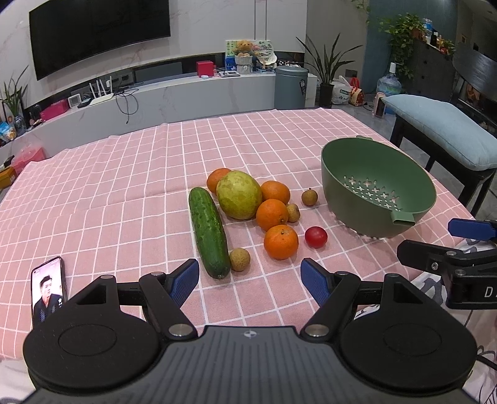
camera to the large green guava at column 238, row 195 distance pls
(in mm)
Around 307 millimeters.
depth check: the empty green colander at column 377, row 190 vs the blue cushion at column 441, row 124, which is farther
I'd go with the blue cushion.
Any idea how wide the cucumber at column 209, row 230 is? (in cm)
Maybe 3.8 centimeters.
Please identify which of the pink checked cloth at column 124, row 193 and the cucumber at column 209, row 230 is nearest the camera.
The closer one is the cucumber.
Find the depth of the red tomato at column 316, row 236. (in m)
Roughly 0.286 meters from the viewpoint.
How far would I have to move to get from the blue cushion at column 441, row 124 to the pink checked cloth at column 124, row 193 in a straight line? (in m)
Approximately 0.849 meters.
